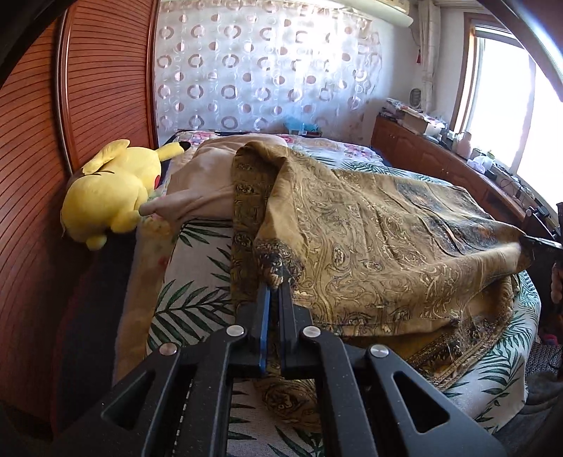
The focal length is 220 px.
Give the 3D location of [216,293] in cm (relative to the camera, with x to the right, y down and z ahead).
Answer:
(-4.9, 4.7, 16.9)

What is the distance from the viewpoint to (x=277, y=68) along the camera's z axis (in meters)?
1.51

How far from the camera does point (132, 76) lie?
0.60 meters

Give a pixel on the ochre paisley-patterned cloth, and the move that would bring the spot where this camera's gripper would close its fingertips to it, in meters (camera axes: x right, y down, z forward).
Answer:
(387,225), offset (0.130, -0.048, 0.101)

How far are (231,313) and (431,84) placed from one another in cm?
250.0

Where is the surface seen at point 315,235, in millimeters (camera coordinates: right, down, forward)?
(32, -1, 182)

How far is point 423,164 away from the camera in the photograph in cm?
141.0

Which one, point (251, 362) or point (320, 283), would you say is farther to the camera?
point (320, 283)

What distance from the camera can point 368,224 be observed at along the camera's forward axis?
224mm

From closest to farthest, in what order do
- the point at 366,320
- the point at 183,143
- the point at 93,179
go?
the point at 366,320, the point at 93,179, the point at 183,143

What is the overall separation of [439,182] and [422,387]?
1.962ft

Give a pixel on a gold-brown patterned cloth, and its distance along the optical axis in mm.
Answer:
[369, 239], 202 mm

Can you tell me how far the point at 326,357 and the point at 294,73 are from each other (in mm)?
2141

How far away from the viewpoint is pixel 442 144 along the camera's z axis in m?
1.31

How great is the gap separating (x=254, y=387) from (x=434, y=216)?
335 mm

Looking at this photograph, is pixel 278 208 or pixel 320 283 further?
pixel 278 208

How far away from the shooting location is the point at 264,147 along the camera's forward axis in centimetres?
27.4

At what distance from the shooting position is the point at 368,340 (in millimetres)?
123

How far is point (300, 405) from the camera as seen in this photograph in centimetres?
9.2
